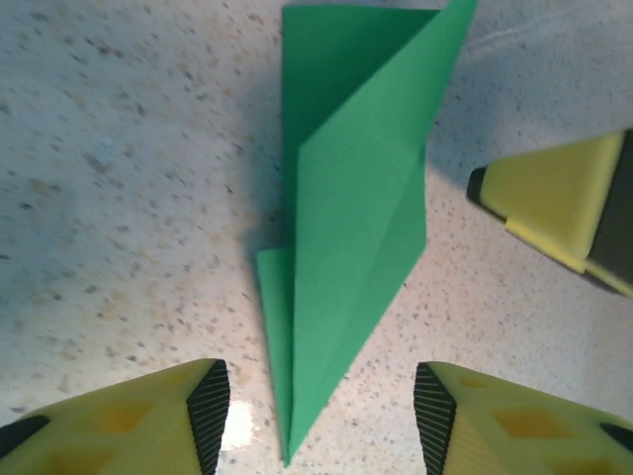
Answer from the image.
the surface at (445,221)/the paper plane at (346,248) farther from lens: the surface at (445,221)
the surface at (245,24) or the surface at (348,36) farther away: the surface at (348,36)
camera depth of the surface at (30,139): 10.7 centimeters
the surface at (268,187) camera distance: 15.4 centimeters
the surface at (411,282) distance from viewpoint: 21.1 centimeters
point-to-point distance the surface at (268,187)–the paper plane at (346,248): 4.0 centimeters
